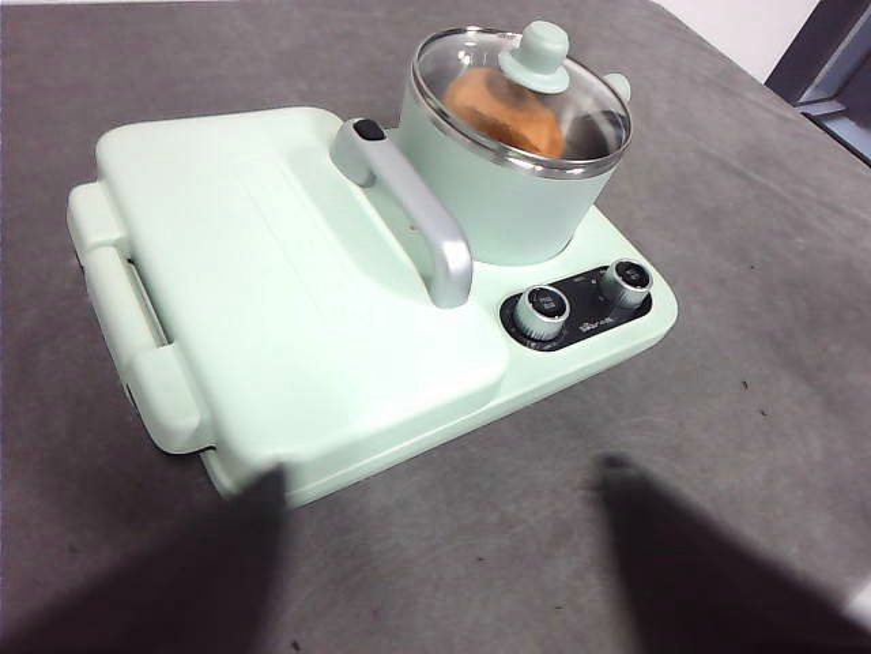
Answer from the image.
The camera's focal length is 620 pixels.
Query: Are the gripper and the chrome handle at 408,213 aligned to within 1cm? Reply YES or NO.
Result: NO
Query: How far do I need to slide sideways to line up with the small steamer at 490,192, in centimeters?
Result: Just about 2.7cm right.
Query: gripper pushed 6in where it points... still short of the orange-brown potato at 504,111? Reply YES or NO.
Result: YES
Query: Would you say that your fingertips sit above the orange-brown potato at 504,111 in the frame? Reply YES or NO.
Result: NO.
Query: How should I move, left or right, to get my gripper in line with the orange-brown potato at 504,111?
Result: My answer: right.
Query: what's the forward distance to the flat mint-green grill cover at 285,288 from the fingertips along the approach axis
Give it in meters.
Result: Something like 0.218m.
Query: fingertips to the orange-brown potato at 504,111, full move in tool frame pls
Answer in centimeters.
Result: It's 3.8cm right, 6.2cm up and 33.5cm forward.
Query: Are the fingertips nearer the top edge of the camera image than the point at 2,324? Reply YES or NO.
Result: NO.
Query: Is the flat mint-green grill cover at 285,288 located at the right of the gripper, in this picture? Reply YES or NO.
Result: NO
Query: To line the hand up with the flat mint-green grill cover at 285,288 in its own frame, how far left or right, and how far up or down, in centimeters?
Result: Go 8.8cm left and 2.7cm down.
